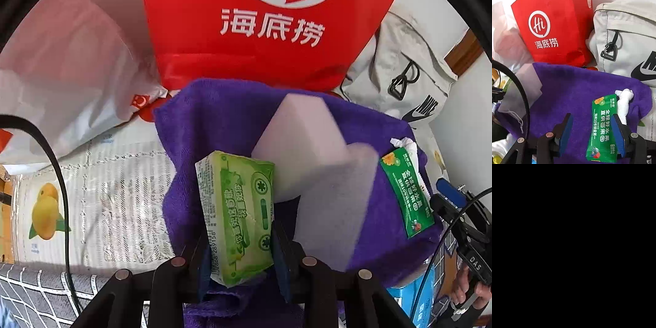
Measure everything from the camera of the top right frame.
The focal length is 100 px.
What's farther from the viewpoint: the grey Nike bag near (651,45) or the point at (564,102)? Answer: I'd go with the point at (564,102).
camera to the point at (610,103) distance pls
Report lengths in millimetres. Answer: That's 172 millimetres.
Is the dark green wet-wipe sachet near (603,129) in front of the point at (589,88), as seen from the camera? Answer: Yes.
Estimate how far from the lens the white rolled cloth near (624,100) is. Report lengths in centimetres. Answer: It's about 15.7 centimetres away.
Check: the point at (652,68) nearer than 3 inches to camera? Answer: No.
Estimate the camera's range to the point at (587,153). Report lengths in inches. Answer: 5.2 inches.
